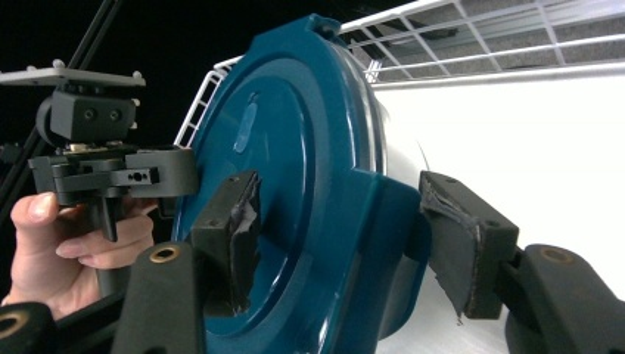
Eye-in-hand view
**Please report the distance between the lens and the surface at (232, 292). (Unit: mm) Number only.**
71

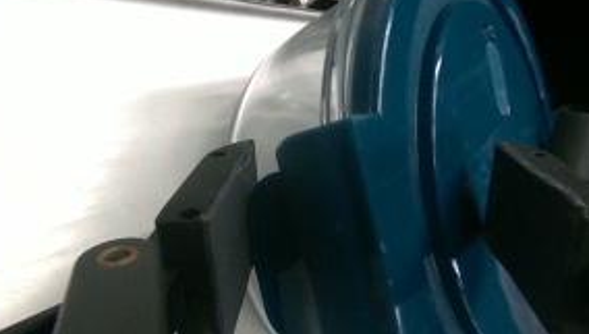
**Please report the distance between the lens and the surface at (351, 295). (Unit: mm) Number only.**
84

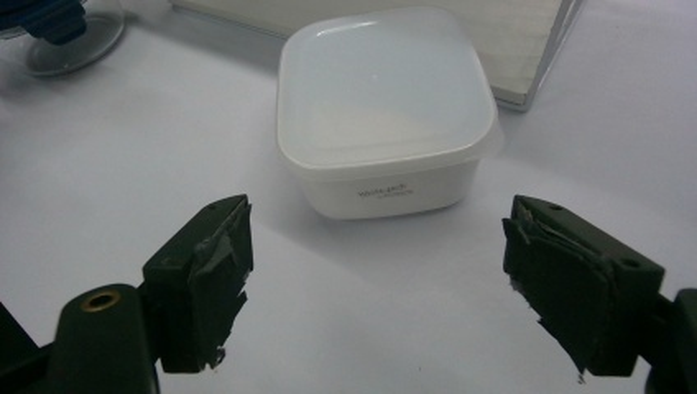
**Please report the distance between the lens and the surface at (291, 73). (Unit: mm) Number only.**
206

